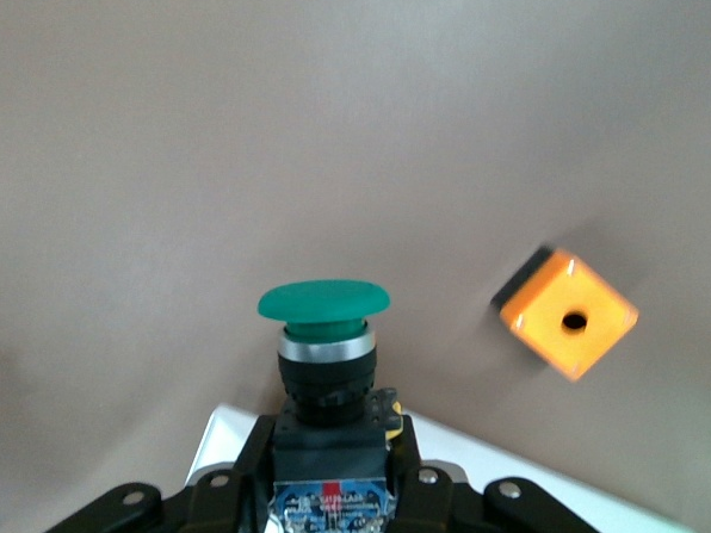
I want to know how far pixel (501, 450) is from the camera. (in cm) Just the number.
46.8
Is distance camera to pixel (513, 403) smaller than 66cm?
Yes.
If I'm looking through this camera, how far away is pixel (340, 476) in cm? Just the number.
13.5
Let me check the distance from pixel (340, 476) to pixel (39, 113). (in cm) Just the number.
41.5
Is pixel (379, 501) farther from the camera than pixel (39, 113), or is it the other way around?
pixel (39, 113)
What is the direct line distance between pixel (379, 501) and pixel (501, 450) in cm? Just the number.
38.2
